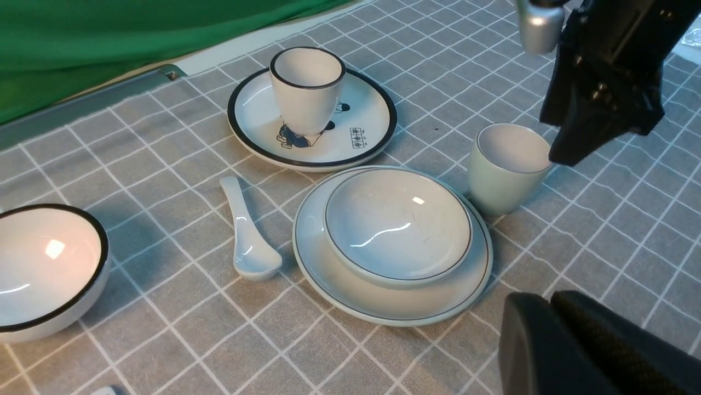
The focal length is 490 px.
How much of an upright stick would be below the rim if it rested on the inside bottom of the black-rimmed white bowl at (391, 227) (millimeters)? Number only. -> 34
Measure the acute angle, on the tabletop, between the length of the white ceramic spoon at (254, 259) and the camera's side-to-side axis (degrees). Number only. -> 61
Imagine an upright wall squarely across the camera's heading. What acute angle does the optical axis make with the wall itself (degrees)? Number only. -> 43
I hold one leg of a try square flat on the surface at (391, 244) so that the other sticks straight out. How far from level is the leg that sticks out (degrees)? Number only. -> 74
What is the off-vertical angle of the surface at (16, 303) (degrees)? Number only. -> 70
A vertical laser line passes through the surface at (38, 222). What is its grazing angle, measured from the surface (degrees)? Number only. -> 40
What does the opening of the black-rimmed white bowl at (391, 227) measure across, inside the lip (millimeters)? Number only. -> 119
